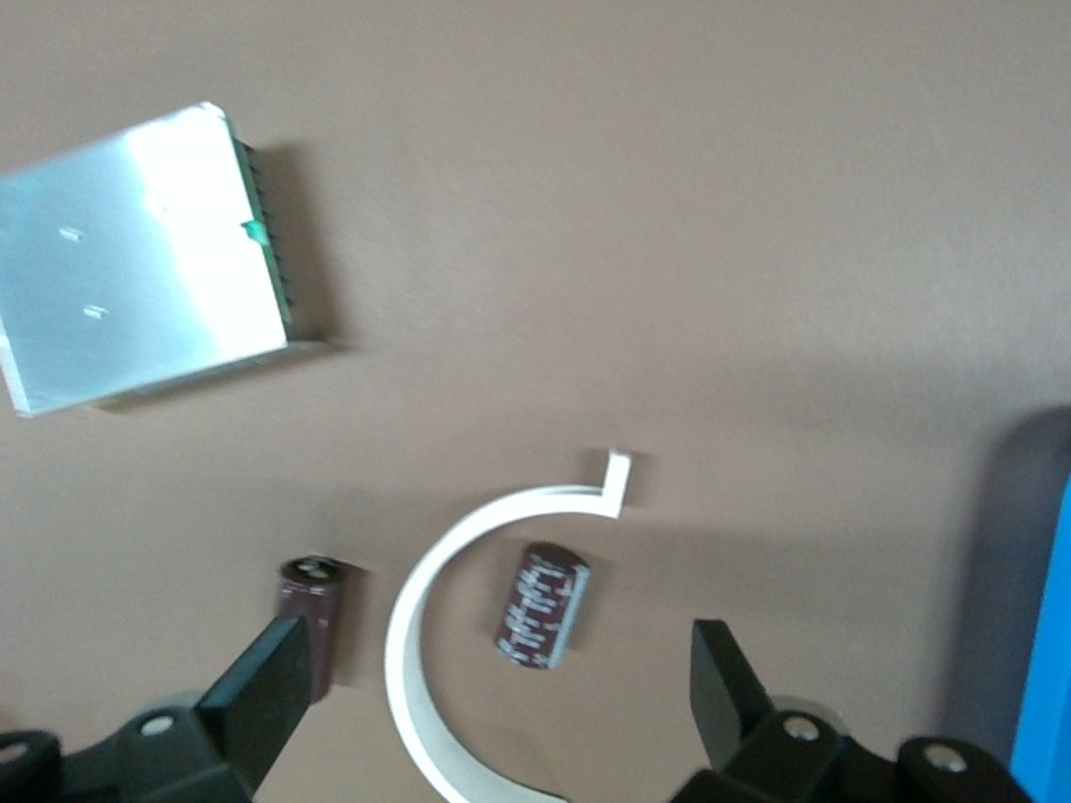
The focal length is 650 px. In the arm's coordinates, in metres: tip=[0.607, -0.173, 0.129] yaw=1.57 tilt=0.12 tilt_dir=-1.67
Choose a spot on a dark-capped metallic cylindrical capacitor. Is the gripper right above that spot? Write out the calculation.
Dark-capped metallic cylindrical capacitor: at (553, 572)
Going straight down, the gripper lands at: (554, 523)
Error right in the picture ≈ 0.002 m
Error up in the picture ≈ -0.013 m
Picture right, in the arm's axes = (cos(yaw), sin(yaw)) = (cos(1.57), sin(1.57)) = (0.001, 1.000)
Picture up, in the arm's axes = (-sin(yaw), cos(yaw)) = (-1.000, 0.001)
Move = error right × picture right + error up × picture up = 0.002 × (0.001, 1.000) + (-0.013) × (-1.000, 0.001) = (0.013, 0.002) m
Target = tip + move = (0.607, -0.173) + (0.013, 0.002) = (0.620, -0.171) m
Length of the move = √(0.013² + 0.002²) = 0.013 m
Lined up (within 0.02 m)? 0.013 < 0.02, so yes
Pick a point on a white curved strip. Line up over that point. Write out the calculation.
White curved strip: at (447, 765)
Going straight down, the gripper lands at: (554, 523)
Error right in the picture ≈ -0.049 m
Error up in the picture ≈ -0.110 m
Picture right, in the arm's axes = (cos(yaw), sin(yaw)) = (cos(1.57), sin(1.57)) = (0.001, 1.000)
Picture up, in the arm's axes = (-sin(yaw), cos(yaw)) = (-1.000, 0.001)
Move = error right × picture right + error up × picture up = -0.049 × (0.001, 1.000) + (-0.110) × (-1.000, 0.001) = (0.110, -0.049) m
Target = tip + move = (0.607, -0.173) + (0.110, -0.049) = (0.717, -0.222) m
Length of the move = √(0.110² + (-0.049)²) = 0.120 m
Lined up before moving (within 0.02 m)? 0.120 ≥ 0.02, so no
